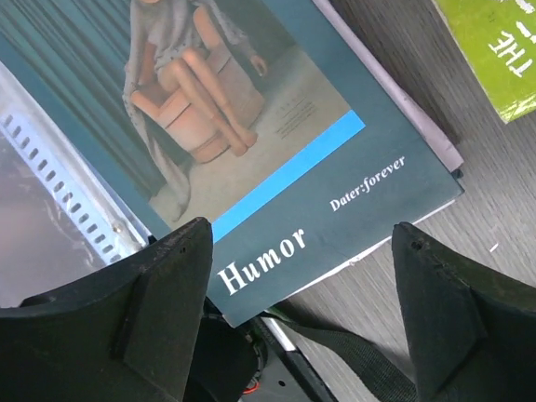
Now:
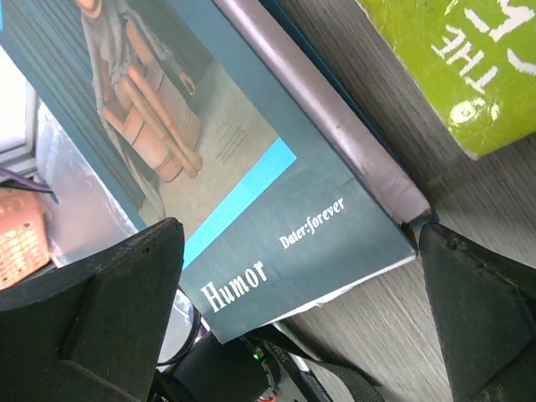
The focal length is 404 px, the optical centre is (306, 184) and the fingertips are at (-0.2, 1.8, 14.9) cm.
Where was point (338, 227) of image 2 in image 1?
[394, 183]
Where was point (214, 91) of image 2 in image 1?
[289, 72]
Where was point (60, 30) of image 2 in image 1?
[93, 13]
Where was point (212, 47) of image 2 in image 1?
[296, 33]
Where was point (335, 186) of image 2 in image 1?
[400, 146]
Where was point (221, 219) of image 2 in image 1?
[264, 193]
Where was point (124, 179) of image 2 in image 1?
[138, 166]
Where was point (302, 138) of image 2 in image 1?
[375, 108]
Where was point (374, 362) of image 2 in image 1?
[370, 320]
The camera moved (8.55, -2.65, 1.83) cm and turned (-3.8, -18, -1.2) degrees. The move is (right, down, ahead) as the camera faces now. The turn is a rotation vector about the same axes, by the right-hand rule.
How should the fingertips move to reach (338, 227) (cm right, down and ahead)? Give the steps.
Same point in image 1: (394, 183)
Lens distortion: small
Without the rotation = (394, 183) rotated by (3.8, 18, 1.2) degrees = (543, 158)
Shift in x = 543 - 338 = 205 px
Pixels from centre = 543 - 306 = 237 px
Depth = (focal length · move right - pixels from centre · move ahead) / shift = (404 · 8.55 - 237 · 1.83) / 205 = (3454.2 - 433.71) / 205 = 3020.49 / 205 = 14.7 cm
Right of the camera = (x - centre x) · depth / focal length = (338 - 306) · 14.7 / 404 = 1.2 cm
Down from the camera = (y - centre y) · depth / focal length = (227 - 184) · 14.7 / 404 = 1.6 cm
Offset = (right, down, depth) - fingertips = (1.2, 1.6, 14.7) - (-0.2, 1.8, 14.9) = (1.4, -0.2, -0.2) cm
Is that point where the fingertips would close? yes
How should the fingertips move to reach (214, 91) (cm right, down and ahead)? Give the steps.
Same point in image 1: (289, 72)
Lens distortion: small
Without the rotation = (289, 72) rotated by (3.8, 18, 1.2) degrees = (423, 38)
Shift in x = 423 - 214 = 209 px
Pixels from centre = 423 - 306 = 117 px
Depth = (focal length · move right - pixels from centre · move ahead) / shift = (404 · 8.55 - 117 · 1.83) / 209 = (3454.2 - 214.11) / 209 = 3240.09 / 209 = 15.5 cm
Right of the camera = (x - centre x) · depth / focal length = (214 - 306) · 15.5 / 404 = -3.5 cm
Down from the camera = (y - centre y) · depth / focal length = (91 - 184) · 15.5 / 404 = -3.6 cm
Offset = (right, down, depth) - fingertips = (-3.5, -3.6, 15.5) - (-0.2, 1.8, 14.9) = (-3.3, -5.4, 0.6) cm
Is that point where the fingertips would close? no
